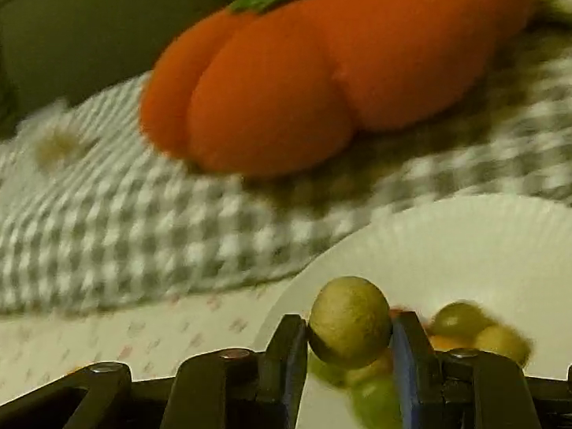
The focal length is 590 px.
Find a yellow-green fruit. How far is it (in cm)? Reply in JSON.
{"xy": [350, 318], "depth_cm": 13.1}
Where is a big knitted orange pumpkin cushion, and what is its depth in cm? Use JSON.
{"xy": [266, 95], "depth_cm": 40.3}
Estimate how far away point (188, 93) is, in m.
0.446
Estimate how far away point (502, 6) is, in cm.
42.8
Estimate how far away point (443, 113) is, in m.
0.447
